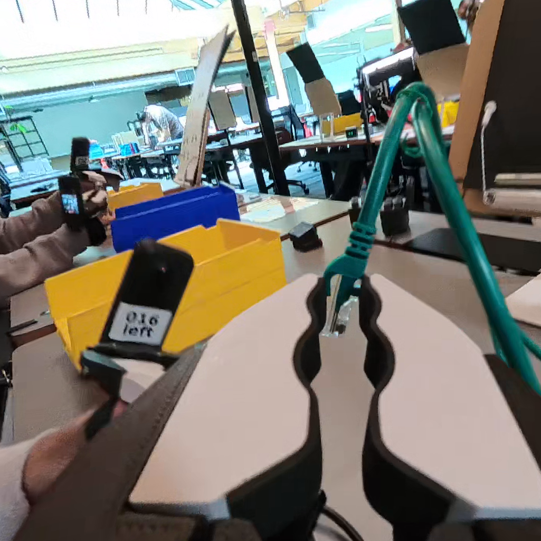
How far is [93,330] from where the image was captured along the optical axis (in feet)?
1.675

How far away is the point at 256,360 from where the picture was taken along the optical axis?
0.093 m

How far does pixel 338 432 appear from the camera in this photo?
351 mm

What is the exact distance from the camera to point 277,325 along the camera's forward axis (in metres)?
0.104

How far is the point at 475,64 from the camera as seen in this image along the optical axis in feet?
1.395

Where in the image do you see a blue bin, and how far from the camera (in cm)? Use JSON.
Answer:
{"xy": [179, 213], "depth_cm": 101.3}

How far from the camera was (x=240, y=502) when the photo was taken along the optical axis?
0.210 feet

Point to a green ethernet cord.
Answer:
[393, 147]

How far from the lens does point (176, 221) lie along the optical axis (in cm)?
102.0
